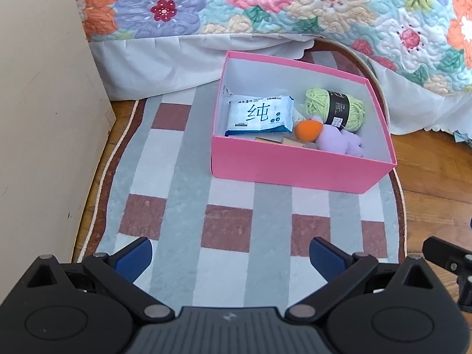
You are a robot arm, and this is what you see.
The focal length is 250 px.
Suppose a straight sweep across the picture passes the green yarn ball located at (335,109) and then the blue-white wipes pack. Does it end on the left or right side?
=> Left.
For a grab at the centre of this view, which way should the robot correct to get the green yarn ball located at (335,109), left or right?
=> Right.
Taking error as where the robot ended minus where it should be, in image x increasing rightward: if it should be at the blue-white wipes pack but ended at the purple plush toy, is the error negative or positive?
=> Positive.
